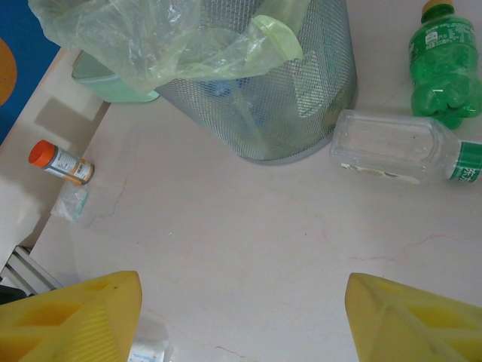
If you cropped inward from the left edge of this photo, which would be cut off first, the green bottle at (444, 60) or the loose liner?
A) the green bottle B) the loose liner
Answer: B
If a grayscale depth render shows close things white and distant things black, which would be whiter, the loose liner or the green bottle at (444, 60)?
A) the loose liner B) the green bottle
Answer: A
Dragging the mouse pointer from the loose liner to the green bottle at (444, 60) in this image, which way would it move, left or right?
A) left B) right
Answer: B
